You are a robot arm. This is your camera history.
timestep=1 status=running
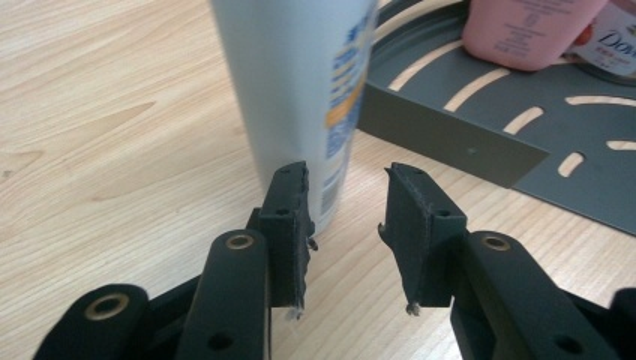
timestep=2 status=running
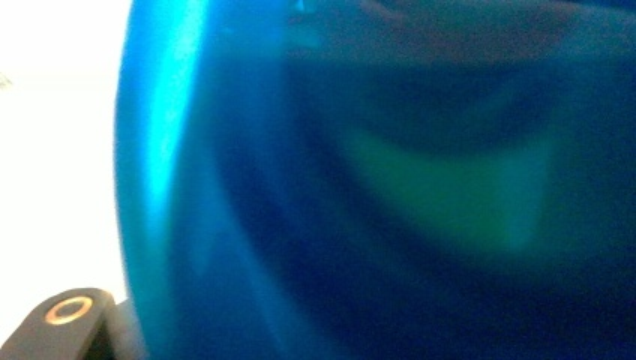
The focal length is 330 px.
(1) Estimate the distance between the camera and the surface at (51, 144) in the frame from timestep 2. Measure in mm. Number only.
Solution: 221
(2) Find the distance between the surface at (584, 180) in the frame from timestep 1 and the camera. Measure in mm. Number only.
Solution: 200
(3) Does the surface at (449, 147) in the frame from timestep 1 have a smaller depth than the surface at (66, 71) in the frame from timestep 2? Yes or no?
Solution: Yes
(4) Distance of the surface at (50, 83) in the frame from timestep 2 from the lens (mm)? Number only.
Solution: 241
